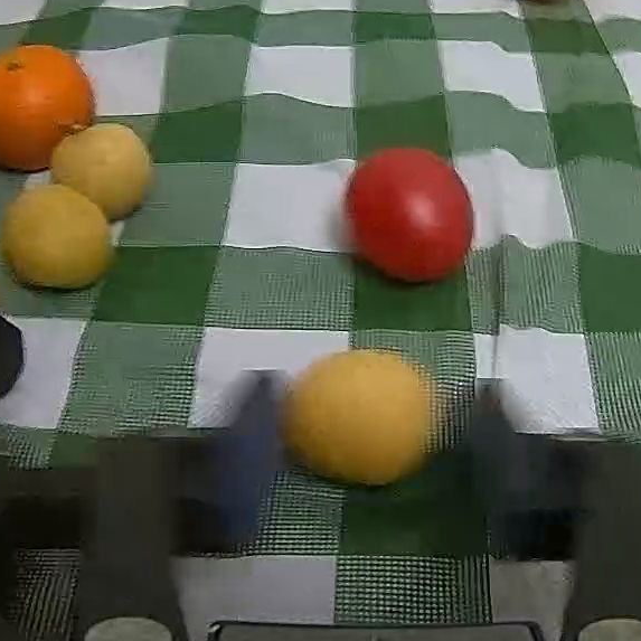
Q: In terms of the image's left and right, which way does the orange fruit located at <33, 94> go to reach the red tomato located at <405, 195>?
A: Right
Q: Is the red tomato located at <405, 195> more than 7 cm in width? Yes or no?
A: No
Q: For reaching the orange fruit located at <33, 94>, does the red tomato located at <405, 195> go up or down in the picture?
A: Up
